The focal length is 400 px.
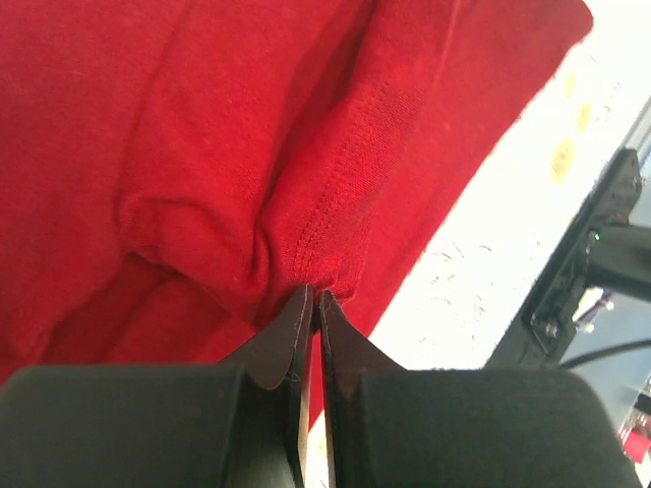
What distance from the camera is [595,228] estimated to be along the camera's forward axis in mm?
348

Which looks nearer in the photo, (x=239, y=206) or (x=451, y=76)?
(x=239, y=206)

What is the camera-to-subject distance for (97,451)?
0.029 metres

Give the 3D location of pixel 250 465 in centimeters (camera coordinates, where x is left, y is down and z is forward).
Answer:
(0.7, 2.2, 4.0)

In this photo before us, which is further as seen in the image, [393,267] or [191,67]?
[393,267]

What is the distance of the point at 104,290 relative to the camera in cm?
13.7

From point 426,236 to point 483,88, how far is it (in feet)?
0.289

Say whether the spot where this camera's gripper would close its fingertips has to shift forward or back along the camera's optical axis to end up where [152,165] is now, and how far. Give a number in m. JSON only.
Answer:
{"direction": "back", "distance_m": 0.026}

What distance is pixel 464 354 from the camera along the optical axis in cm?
29.4

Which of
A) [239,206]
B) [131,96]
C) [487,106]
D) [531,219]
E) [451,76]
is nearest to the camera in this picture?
[131,96]

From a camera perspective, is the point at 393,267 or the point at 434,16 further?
the point at 393,267

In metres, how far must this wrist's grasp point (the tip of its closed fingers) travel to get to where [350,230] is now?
0.035

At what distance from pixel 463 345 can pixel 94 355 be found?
24.0 centimetres

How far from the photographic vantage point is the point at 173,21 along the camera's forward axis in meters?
0.118

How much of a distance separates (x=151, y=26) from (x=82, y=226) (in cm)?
6.3

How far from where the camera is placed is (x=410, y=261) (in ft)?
0.743

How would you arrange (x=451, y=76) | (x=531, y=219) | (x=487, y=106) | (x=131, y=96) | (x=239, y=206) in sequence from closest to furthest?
(x=131, y=96) < (x=239, y=206) < (x=451, y=76) < (x=487, y=106) < (x=531, y=219)

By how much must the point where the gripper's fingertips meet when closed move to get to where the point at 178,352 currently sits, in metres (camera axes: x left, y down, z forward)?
(0.055, 0.024, 0.011)

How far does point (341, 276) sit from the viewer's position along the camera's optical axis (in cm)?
17.0

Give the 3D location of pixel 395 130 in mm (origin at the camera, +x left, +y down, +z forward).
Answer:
(-33, -50, 169)

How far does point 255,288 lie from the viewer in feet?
0.493

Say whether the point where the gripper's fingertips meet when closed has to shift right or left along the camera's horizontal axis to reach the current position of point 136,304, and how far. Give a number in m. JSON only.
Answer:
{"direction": "left", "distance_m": 0.066}

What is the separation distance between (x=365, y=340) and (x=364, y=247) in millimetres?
90

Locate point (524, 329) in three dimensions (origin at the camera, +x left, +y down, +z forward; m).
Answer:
(-0.178, 0.071, 0.341)

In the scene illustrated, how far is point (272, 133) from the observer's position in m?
0.154

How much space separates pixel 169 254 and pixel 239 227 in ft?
0.085
